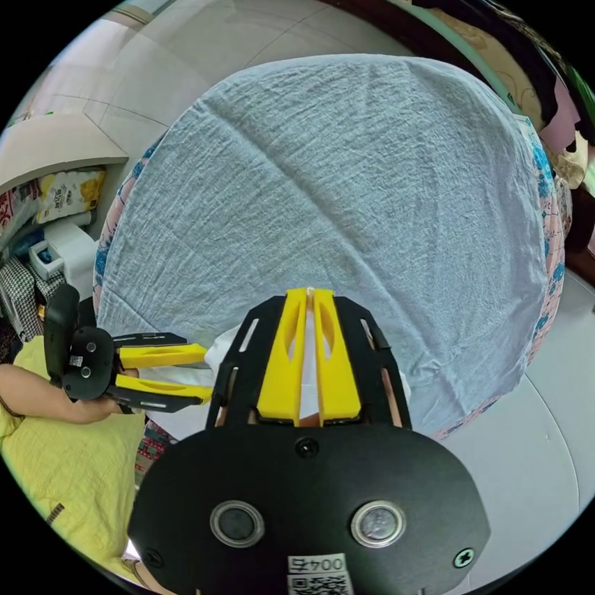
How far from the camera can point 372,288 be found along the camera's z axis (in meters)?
0.211

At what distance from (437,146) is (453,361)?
350 mm

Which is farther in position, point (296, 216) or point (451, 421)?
point (451, 421)

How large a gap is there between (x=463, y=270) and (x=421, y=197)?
119 millimetres

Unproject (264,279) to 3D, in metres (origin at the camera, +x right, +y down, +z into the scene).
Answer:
(-0.035, -0.020, 0.208)

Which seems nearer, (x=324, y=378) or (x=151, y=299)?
(x=324, y=378)

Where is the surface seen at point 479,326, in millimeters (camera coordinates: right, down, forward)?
(312, 48, 241)

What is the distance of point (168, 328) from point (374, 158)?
12.62 inches

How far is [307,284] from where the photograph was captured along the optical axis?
20.9 centimetres

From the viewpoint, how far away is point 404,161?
5.63 inches

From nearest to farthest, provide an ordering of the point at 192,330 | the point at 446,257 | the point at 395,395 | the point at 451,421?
the point at 395,395 < the point at 446,257 < the point at 192,330 < the point at 451,421

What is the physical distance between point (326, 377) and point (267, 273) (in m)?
0.152

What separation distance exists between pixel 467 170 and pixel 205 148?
27.3cm

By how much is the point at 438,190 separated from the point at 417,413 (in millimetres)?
480

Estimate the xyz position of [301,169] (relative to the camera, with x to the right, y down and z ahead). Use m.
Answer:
(0.002, -0.115, 0.153)

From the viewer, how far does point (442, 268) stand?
19.6 cm

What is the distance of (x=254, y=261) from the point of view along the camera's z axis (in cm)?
19.8

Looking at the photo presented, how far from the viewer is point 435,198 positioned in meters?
0.157

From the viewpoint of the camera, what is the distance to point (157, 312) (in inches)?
9.02

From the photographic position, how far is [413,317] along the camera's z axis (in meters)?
0.232

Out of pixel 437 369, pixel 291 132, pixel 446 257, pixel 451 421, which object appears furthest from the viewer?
pixel 451 421

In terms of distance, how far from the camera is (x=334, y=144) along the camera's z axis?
140 mm

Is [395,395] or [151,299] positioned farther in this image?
[151,299]
